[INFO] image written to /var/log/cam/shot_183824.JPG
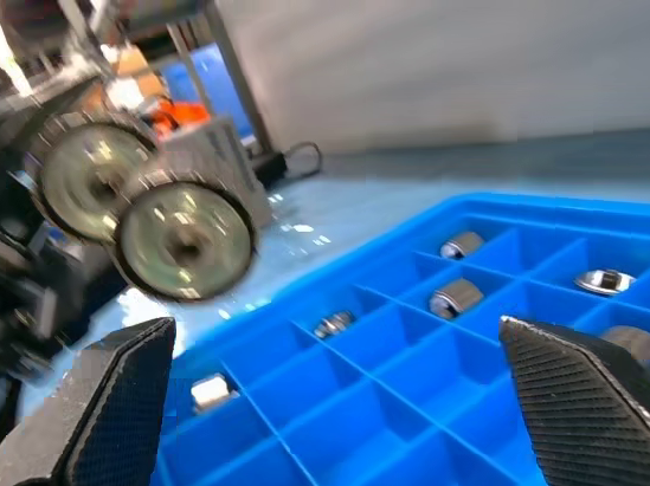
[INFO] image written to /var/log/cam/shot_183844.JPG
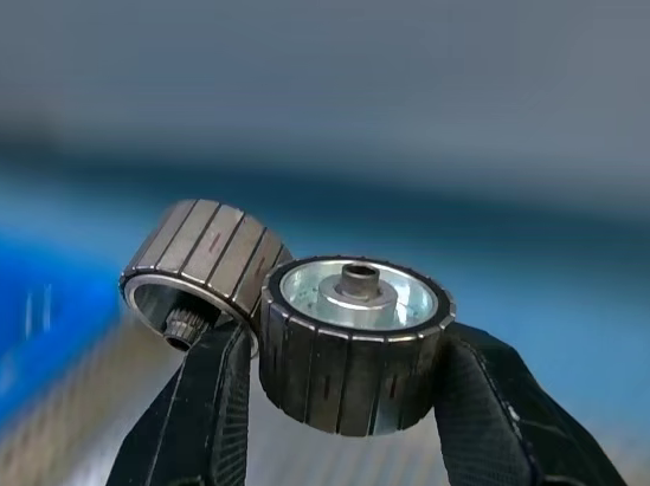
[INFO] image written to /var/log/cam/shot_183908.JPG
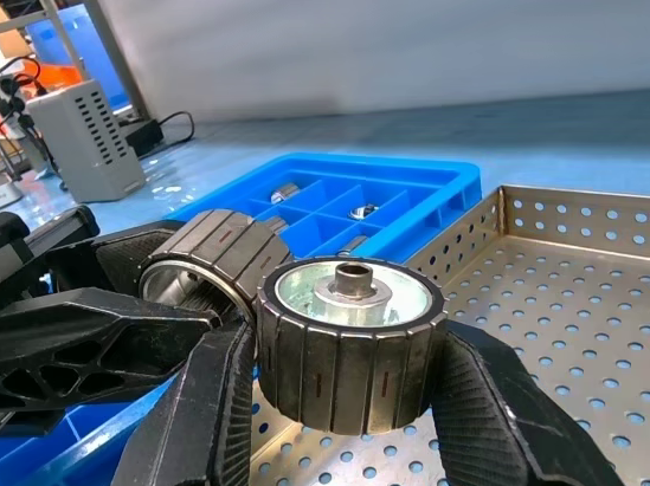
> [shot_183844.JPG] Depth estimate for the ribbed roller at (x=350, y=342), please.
Depth: 3.0 inches.
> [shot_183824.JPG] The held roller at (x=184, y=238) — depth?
Around 4.6 inches.
